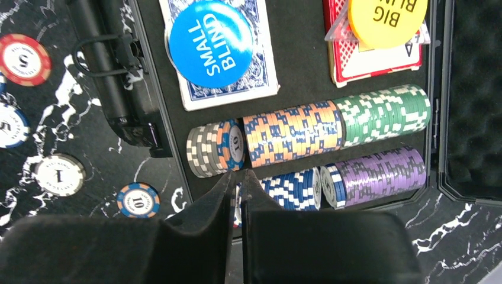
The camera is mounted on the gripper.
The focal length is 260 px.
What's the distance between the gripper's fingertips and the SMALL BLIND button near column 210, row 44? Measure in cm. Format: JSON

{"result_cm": 7.8}

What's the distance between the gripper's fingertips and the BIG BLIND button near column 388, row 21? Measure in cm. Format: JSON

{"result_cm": 13.3}

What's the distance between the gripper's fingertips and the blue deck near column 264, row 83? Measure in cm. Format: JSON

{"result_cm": 6.8}

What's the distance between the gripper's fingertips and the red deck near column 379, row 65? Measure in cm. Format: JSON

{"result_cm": 12.6}

